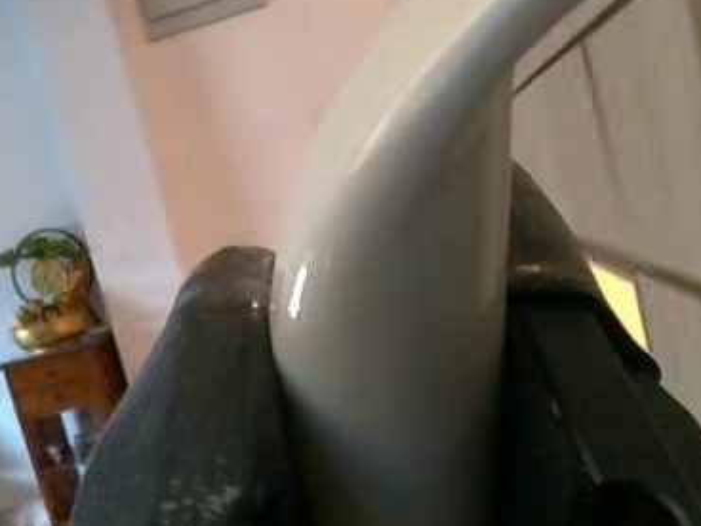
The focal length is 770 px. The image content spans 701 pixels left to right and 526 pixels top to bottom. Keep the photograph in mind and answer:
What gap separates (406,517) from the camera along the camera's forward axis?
0.069 metres

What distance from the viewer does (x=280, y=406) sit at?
6.4cm

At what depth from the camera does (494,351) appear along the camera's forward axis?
6.7cm

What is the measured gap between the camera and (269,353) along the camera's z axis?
67 mm

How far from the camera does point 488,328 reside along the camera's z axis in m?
0.066

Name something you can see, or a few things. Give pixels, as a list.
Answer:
- curved grip (414, 328)

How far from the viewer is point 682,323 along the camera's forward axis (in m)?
0.906

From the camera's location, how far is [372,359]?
0.208ft

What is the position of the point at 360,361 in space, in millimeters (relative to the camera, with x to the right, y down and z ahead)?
(1, 8, 64)

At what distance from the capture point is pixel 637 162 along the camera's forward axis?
931 millimetres
